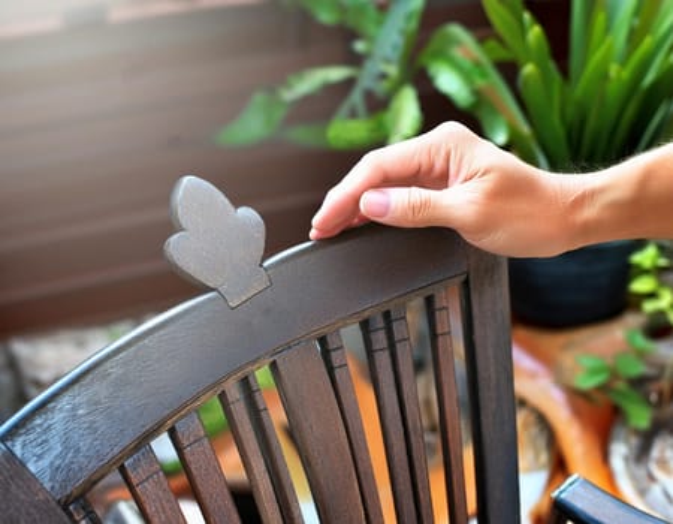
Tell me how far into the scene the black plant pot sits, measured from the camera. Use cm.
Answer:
156
